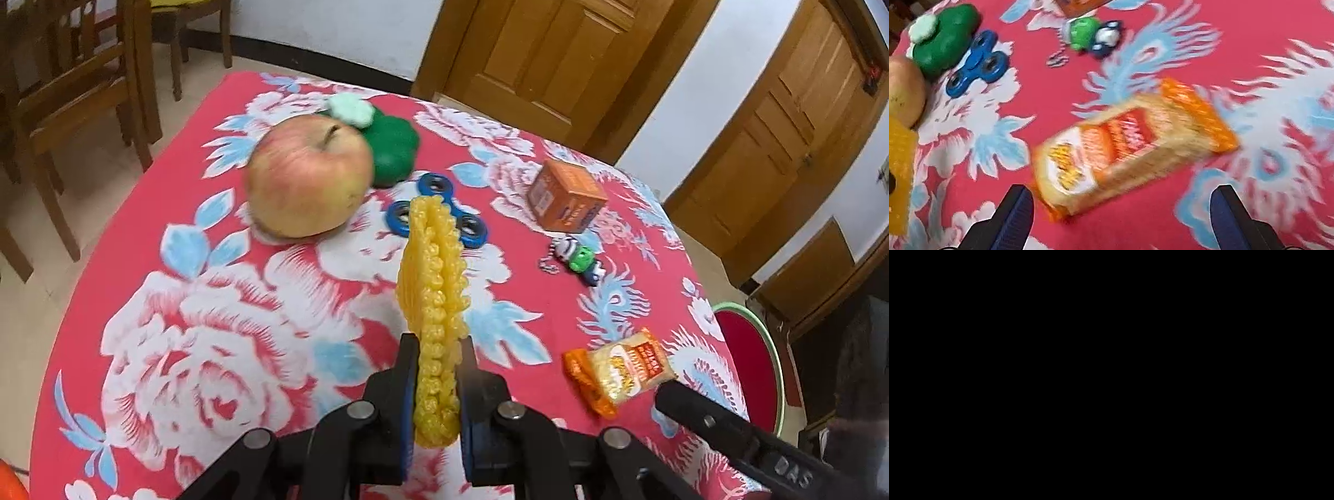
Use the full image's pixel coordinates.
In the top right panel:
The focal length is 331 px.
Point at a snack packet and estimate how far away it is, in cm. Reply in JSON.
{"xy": [1132, 148], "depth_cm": 14.9}
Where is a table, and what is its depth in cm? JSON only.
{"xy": [1318, 6], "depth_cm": 17.1}
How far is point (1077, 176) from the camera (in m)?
0.15
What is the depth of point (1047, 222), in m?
0.17
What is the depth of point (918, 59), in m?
0.29
